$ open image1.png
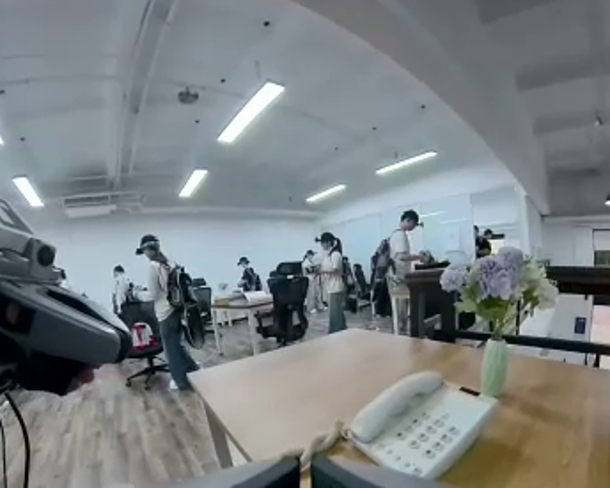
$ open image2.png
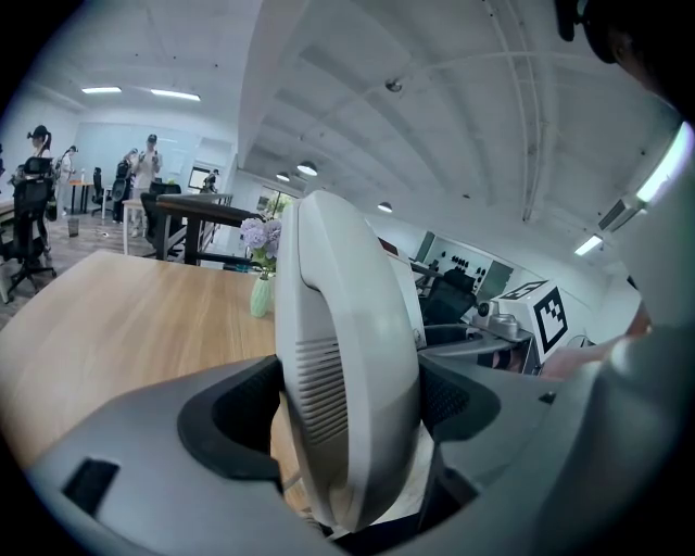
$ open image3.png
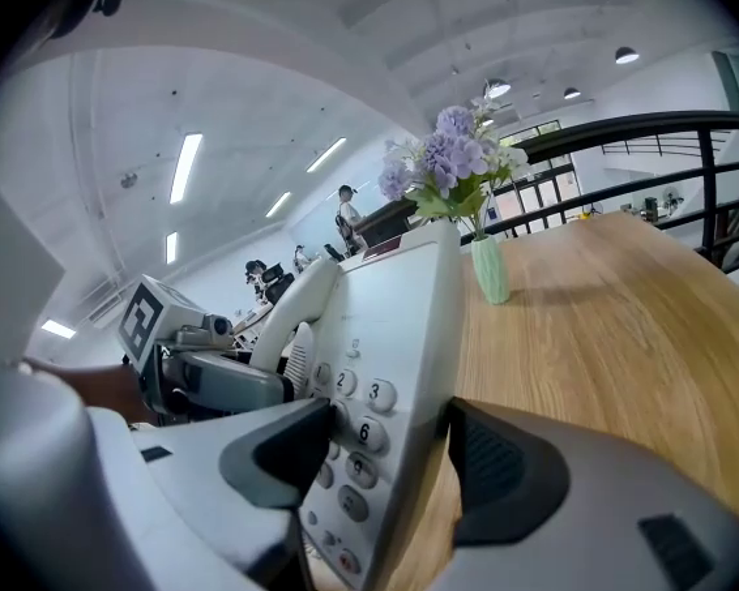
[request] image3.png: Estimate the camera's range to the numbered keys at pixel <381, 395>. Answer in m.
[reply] 0.08 meters
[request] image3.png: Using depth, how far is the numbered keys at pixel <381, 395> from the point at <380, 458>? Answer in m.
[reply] 0.03 meters
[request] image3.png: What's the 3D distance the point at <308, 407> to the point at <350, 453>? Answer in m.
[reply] 0.03 meters
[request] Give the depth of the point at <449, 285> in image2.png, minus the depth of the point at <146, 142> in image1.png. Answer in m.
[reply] -2.41 meters
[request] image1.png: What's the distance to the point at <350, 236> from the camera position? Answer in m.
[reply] 6.25 meters
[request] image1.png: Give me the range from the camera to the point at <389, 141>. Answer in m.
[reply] 5.19 meters
